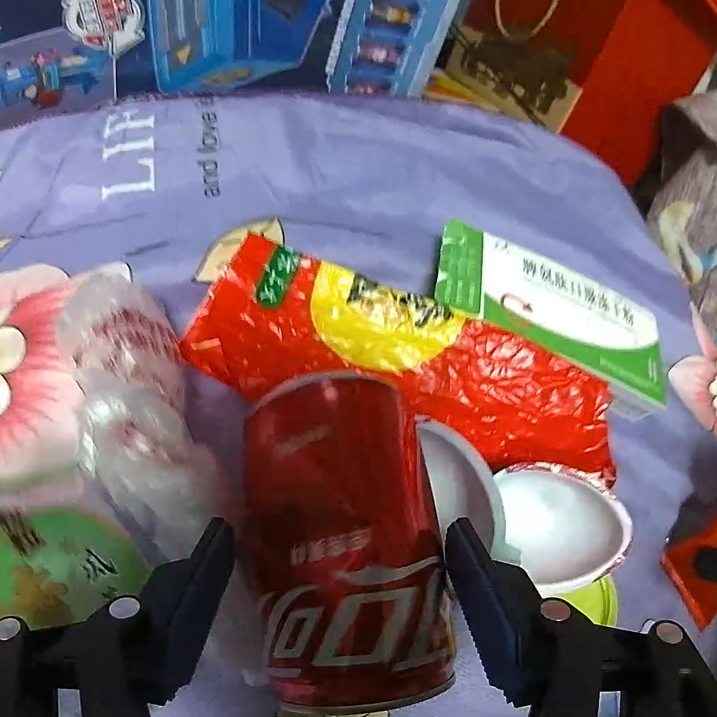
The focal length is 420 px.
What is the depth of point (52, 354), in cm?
15.5
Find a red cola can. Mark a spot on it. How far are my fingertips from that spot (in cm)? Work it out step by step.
Where the fingertips would meet: at (336, 531), depth ~ 13.1 cm
Red cola can: at (343, 538), depth ~ 9.9 cm
Forward = object depth - fingertip depth = 9.9 - 13.1 = -3.2 cm
Right of the fingertips ~ 0.2 cm
Down from the fingertips ~ -0.7 cm
Total distance = sqrt(forward**2 + right**2 + down**2) = sqrt((-3.2)**2 + 0.2**2 + (-0.7)**2) = 3.3 cm
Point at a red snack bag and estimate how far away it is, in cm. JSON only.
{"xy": [282, 315], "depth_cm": 17.8}
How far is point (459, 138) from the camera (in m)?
0.290
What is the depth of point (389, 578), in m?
0.096
